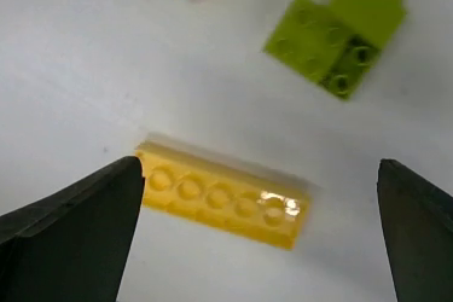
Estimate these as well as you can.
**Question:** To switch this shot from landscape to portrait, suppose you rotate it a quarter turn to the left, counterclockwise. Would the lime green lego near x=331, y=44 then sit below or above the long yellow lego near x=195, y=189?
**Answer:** Above

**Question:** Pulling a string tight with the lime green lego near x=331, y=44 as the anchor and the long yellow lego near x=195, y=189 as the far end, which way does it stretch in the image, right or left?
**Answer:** Left

